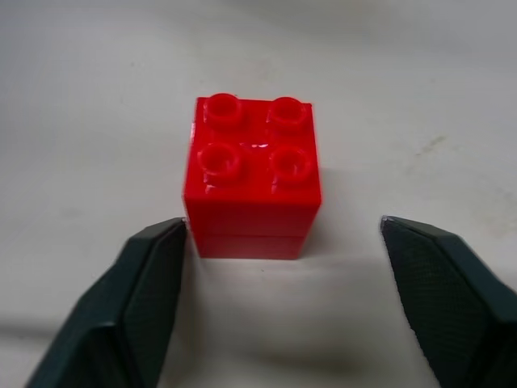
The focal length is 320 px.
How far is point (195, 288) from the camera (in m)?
0.094
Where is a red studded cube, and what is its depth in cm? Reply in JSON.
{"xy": [252, 191], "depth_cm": 7.4}
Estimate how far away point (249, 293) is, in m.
0.095
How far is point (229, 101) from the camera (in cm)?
8.4
